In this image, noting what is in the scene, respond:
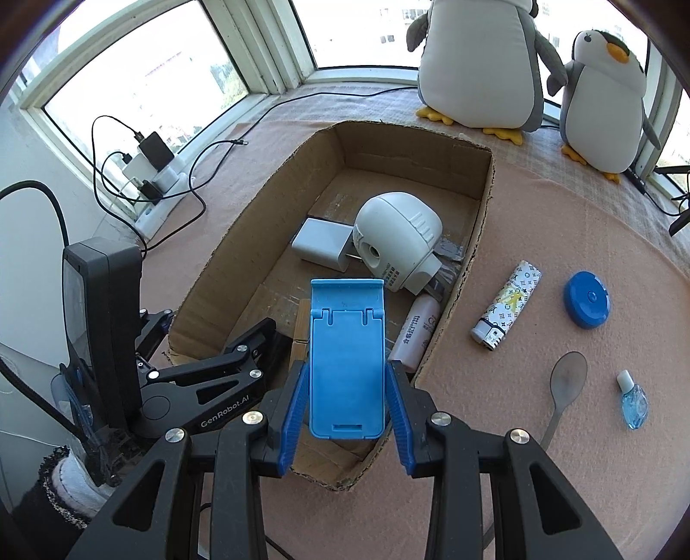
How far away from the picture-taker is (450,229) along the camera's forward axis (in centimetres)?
21.1

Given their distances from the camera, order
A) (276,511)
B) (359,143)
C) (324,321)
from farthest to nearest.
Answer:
(359,143)
(276,511)
(324,321)

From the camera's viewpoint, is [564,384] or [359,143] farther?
[359,143]

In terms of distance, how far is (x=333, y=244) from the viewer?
0.207 meters

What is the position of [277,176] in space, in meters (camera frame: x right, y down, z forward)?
(-0.060, -0.107, 0.209)

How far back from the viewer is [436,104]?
0.269 meters

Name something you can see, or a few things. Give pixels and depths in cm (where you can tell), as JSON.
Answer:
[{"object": "box", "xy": [482, 203]}, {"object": "phone stand", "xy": [347, 358], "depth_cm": 12.2}, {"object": "spoon", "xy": [567, 388], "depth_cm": 13.9}, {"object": "lighter", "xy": [507, 306], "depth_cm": 17.2}, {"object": "round lid", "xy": [587, 300]}]

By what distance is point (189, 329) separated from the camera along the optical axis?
18.4 cm

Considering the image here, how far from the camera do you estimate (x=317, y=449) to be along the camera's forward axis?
0.530 feet

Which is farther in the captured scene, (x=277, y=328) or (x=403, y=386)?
(x=277, y=328)

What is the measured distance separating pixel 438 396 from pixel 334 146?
0.827 feet

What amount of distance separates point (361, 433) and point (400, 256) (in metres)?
0.101

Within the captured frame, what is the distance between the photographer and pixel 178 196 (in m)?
0.343

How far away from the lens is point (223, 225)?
0.961ft

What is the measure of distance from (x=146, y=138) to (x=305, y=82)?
35.5 centimetres

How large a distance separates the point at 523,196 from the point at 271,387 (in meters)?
0.298

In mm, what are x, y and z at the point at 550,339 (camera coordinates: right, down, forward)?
(159, 31, 161)

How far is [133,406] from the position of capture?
0.090 meters
